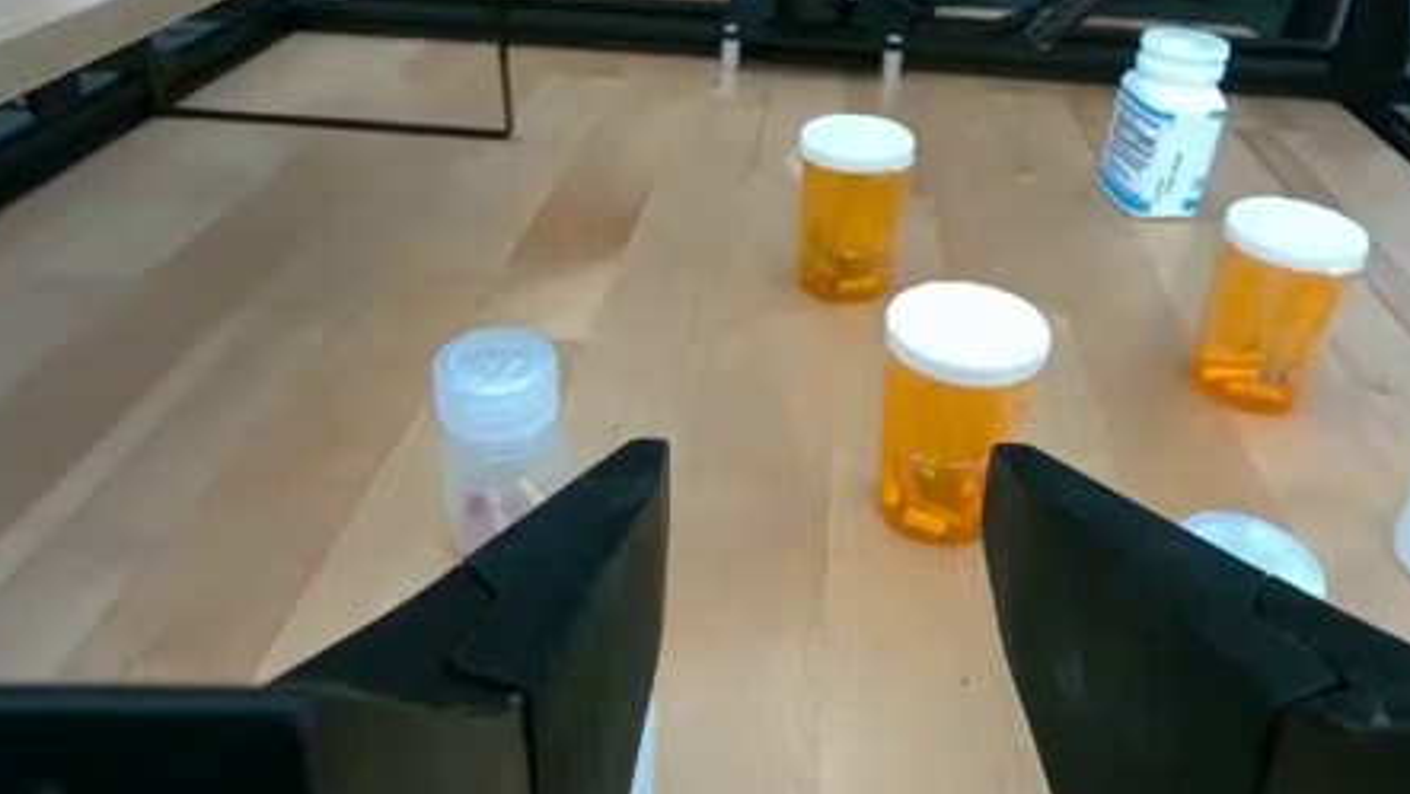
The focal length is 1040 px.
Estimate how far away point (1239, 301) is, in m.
0.360
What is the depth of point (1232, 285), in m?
0.362
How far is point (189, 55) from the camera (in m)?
0.623
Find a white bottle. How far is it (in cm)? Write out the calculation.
Pixel: (1165, 110)
Opposite edges: (1144, 214), (1192, 29)
Span in the image = sqrt((1192 - 1144)^2 + (214 - 29)^2) = 191 px
Actual span ≈ 9.0 cm
Distance from the camera = focal length * actual span / span in the image = 1040 * 9.0 / 191 = 49.0 cm
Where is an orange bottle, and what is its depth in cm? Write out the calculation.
Pixel: (1293, 243)
Opposite edges: (1239, 407), (1307, 204)
Span in the image = sqrt((1307 - 1239)^2 + (407 - 204)^2) = 214 px
Actual span ≈ 7.5 cm
Distance from the camera = focal length * actual span / span in the image = 1040 * 7.5 / 214 = 36.4 cm
